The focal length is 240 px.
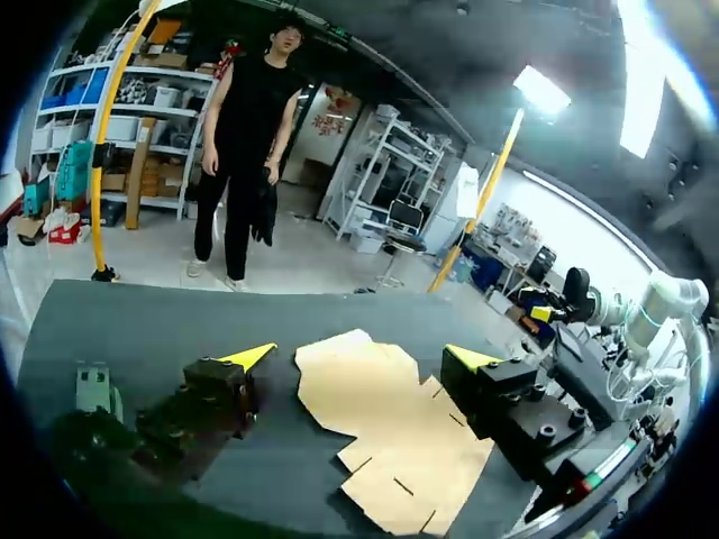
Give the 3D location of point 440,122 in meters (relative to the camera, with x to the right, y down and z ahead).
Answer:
(1.531, -2.715, 3.819)

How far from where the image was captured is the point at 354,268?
2.585 meters

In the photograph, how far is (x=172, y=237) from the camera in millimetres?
1548

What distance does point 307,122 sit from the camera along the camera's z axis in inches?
107.01

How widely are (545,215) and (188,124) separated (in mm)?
5655

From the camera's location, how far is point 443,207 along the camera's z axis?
393.8cm

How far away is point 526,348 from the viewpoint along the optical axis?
1.853 m

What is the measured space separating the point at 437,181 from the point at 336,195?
177.6 centimetres

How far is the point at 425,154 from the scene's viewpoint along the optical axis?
3329mm

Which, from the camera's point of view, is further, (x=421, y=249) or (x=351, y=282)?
(x=351, y=282)

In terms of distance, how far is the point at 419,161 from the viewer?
10.524ft

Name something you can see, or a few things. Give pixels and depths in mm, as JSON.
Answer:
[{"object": "flat box", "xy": [393, 431], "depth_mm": 299}]

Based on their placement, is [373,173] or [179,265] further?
[373,173]

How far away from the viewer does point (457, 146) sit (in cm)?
431.7

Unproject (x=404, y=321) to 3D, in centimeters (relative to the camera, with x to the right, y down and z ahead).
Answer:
(11.5, 15.4, 60.8)

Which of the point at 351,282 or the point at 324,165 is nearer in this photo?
the point at 351,282

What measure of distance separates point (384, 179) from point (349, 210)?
0.671 meters

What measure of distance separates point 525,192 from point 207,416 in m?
5.345
